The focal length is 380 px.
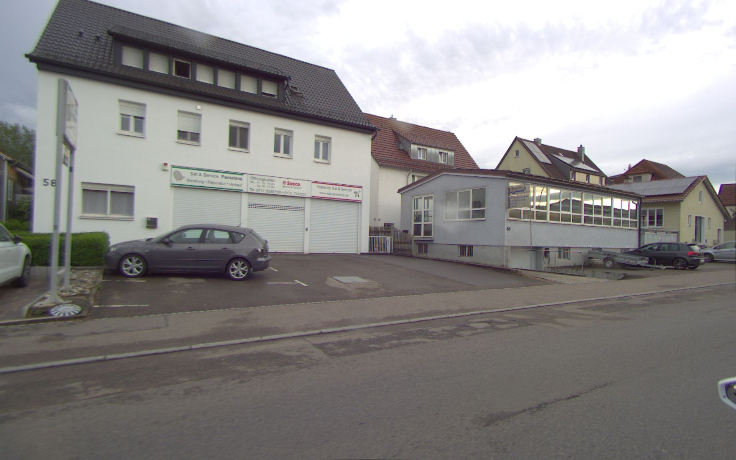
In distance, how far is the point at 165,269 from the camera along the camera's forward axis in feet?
34.5

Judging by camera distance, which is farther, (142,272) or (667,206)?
(667,206)

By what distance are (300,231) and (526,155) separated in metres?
30.9

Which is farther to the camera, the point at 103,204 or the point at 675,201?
the point at 675,201

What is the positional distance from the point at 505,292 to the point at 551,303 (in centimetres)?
146

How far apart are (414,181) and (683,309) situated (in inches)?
710

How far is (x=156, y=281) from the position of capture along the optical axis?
9.34m

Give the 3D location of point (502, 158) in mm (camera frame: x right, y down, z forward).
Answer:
(15232, -8232, 43740)

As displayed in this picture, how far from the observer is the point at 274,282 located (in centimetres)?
1017

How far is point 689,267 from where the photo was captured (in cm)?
1857

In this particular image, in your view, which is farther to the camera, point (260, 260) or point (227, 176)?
point (227, 176)

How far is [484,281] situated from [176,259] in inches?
358

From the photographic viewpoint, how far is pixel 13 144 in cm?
5132

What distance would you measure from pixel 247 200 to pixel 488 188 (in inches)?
483

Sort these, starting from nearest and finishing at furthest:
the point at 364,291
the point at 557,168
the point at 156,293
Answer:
the point at 156,293 < the point at 364,291 < the point at 557,168

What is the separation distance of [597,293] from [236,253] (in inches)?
404

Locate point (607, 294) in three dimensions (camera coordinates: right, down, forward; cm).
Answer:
(679, 171, 1084)

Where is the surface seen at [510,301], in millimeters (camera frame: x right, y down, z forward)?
(3404, 1598, 9198)

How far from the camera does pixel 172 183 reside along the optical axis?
53.1 feet

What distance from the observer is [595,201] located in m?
28.6

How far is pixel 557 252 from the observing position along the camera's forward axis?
21.8 metres

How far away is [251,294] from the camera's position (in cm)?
864

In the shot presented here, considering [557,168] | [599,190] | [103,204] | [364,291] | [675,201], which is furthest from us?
[557,168]
